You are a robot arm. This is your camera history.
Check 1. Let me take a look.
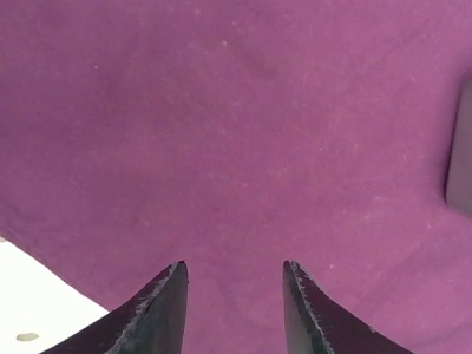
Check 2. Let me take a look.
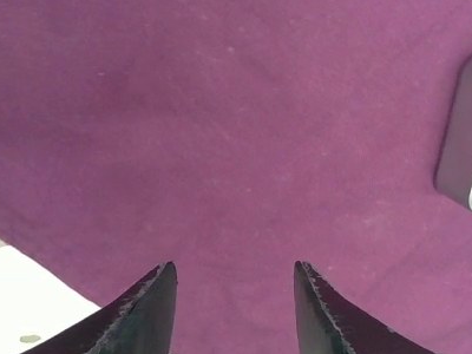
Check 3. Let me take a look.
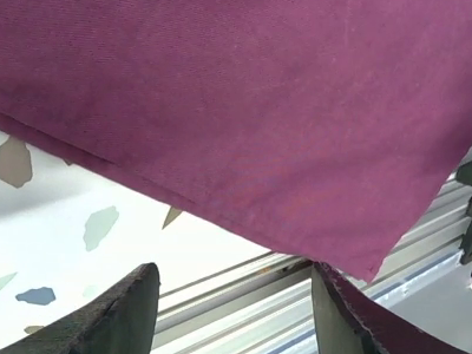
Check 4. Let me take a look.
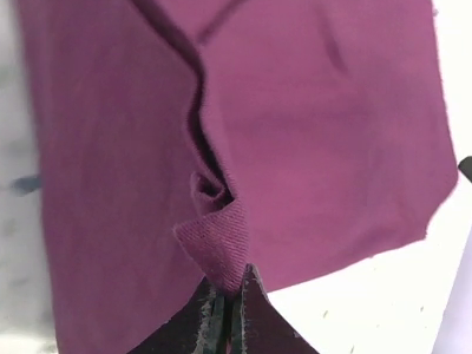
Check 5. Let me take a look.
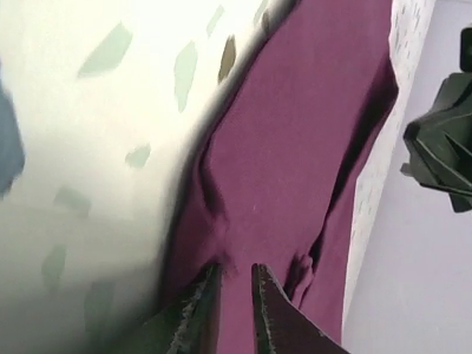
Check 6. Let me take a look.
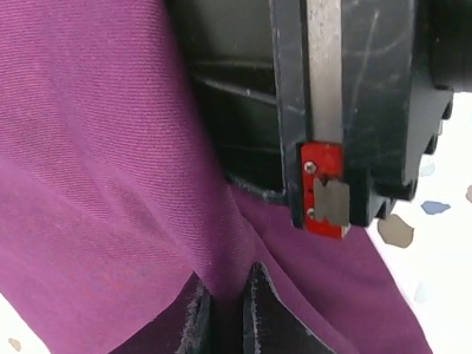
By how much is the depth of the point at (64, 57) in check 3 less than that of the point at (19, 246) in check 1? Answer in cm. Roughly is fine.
7 cm.

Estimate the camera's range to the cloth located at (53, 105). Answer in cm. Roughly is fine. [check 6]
Roughly 14 cm.

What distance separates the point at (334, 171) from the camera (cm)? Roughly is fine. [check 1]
Roughly 25 cm.

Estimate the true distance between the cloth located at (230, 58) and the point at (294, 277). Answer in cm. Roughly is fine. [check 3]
Roughly 17 cm.

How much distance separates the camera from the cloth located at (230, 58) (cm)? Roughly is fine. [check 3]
Roughly 18 cm.

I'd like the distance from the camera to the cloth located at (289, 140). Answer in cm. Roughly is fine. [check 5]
Roughly 19 cm.

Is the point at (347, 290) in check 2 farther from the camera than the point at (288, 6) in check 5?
Yes.

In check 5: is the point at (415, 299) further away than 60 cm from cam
Yes.

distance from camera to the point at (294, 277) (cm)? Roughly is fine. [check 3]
Roughly 30 cm.

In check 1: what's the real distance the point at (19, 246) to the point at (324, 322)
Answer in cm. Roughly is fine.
Roughly 17 cm.

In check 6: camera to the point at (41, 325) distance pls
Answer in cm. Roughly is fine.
Roughly 26 cm.

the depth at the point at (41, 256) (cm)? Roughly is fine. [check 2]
Roughly 21 cm.

